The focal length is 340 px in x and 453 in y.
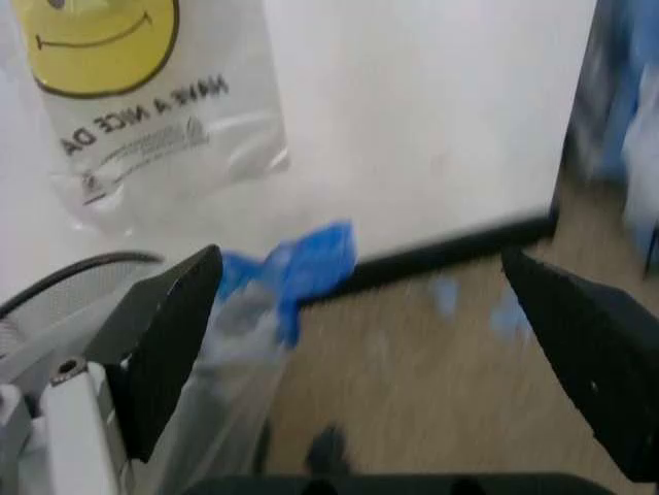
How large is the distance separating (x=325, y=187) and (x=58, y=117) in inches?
11.90

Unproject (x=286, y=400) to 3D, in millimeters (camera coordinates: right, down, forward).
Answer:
(-56, 163, 481)

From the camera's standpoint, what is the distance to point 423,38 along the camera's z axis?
37.7 cm

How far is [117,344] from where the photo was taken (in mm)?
70

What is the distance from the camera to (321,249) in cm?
27.4

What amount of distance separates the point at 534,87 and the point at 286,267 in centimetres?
36.9

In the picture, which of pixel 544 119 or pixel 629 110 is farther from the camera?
pixel 629 110

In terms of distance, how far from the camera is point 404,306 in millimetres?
526

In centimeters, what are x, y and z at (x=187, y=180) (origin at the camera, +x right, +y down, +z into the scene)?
(-17.9, -6.7, 43.3)

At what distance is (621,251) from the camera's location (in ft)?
1.645

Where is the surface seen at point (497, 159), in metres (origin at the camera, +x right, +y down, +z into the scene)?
(0.240, -0.095, 0.462)

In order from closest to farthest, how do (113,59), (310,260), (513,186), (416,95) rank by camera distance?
1. (310,260)
2. (113,59)
3. (416,95)
4. (513,186)

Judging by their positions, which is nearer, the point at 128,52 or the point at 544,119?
the point at 128,52

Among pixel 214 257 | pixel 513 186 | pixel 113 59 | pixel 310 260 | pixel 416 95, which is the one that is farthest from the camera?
pixel 513 186

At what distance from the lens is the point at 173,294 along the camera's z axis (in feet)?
0.287

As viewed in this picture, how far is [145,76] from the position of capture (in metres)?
0.350

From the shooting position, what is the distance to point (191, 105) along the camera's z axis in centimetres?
38.6

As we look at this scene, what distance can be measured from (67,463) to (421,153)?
448mm

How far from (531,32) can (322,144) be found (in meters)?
0.264

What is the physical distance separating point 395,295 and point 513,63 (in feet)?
0.947

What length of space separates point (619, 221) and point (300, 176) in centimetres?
51.7

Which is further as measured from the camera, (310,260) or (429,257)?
(429,257)

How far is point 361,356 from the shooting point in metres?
0.493
